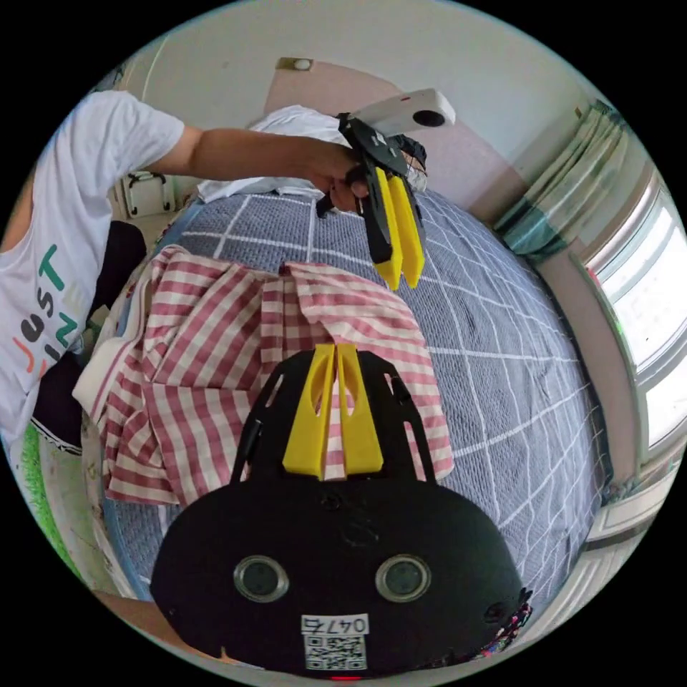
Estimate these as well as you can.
> How distant is the spot at pixel (177, 423) from the spot at pixel (304, 498) (centimeters)? A rough figure will do. Say it as you would aloud.
eighteen centimetres
> Next, the distance between the spot at pixel (193, 367) and the spot at pixel (459, 487). [centimeters] A rough figure will do. Say it as you would aloud.
thirty-seven centimetres
> When you look at this picture and think about how far things are from the camera, which would you say is nearer, the spot at pixel (488, 356) or the spot at pixel (177, 423)?
the spot at pixel (177, 423)
> Work out how far the spot at pixel (304, 498) is from the camera's viewpoint. [centimeters] A rough figure will do. Say it as you would aloud.
four centimetres
> Camera-to-spot at pixel (193, 367) range (centimeters)? A rough figure will do. Say it as you would aloud.
sixteen centimetres
> Range to the spot at pixel (459, 487) (centimeters)? A rough figure will do. Say it as you would aloud.
twenty-two centimetres
